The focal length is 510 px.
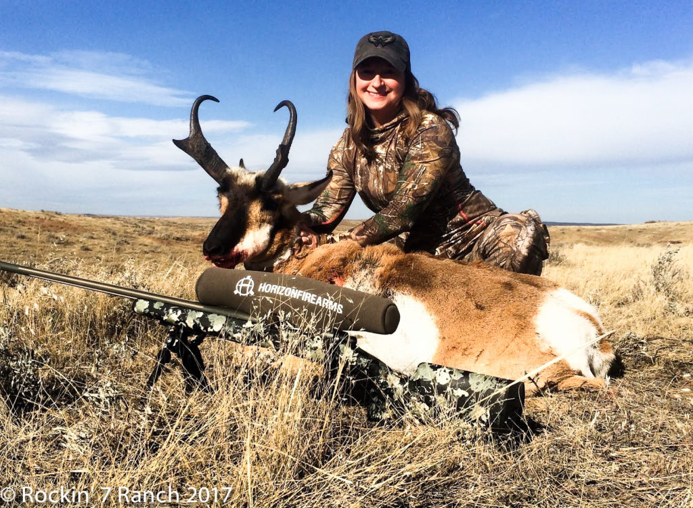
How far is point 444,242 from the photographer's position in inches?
233

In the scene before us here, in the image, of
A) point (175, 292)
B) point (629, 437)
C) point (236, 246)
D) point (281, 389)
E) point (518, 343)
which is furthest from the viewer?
point (175, 292)

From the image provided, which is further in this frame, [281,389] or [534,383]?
[534,383]

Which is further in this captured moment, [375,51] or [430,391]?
[375,51]

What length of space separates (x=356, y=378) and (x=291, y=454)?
804 millimetres

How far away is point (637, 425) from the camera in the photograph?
3.41 meters

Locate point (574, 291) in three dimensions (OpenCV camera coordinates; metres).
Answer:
(3.75, 0.62, 8.43)

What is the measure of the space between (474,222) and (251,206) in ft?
8.29

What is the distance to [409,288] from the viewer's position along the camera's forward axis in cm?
430

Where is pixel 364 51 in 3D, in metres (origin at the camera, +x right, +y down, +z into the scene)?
(0.19, -2.16, 5.50)

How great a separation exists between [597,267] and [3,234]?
70.8ft

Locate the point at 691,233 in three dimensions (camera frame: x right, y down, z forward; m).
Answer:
(25.07, -1.50, 37.38)

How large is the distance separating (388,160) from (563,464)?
3664mm

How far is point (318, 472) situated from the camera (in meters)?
2.56

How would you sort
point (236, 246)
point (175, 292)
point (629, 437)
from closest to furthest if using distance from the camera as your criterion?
1. point (629, 437)
2. point (236, 246)
3. point (175, 292)

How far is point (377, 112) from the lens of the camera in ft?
18.9

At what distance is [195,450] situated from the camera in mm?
2518

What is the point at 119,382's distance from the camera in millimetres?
3496

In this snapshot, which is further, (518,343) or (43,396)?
(518,343)

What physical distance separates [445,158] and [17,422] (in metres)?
4.18

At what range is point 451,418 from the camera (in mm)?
2893

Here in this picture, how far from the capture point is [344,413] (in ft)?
11.0

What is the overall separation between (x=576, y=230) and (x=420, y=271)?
46257 millimetres
